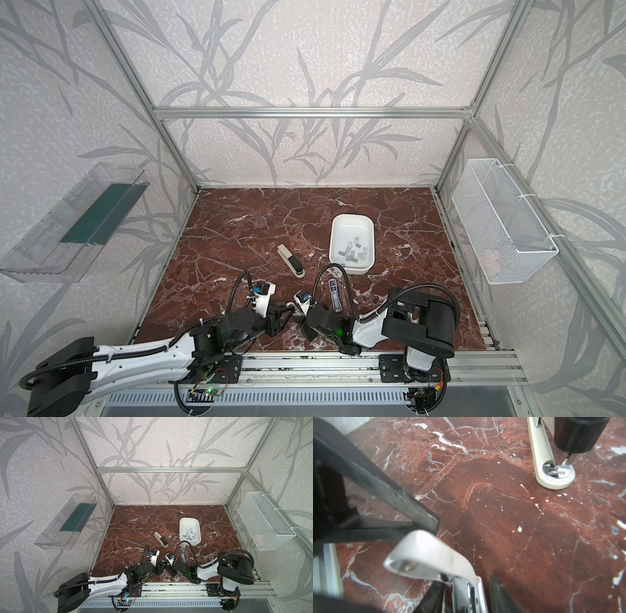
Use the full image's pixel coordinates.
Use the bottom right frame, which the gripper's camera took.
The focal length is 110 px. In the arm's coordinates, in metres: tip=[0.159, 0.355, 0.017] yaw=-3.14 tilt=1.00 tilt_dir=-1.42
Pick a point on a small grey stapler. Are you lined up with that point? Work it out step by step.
Small grey stapler: pixel (429, 553)
Spot straight below the gripper: (464, 579)
Gap right in the image ≈ -0.003 m
Gap up in the image ≈ 0.009 m
Image right, in the arm's axes = (cos(yaw), sin(yaw)) = (cos(-3.14), sin(-3.14)) = (-1.000, -0.002)
Image up, in the arm's axes = (-sin(yaw), cos(yaw)) = (0.002, -1.000)
Move = gap right * image right + gap up * image up = -0.003 * (-1.000, -0.002) + 0.009 * (0.002, -1.000) = (0.003, -0.009) m
Goal = tip + move = (0.159, 0.355) + (0.003, -0.009) = (0.162, 0.346) m
Length of the move = sqrt(0.003^2 + (-0.009)^2) = 0.009 m
Lined up (within 0.02 m)? 0.009 < 0.02, so yes
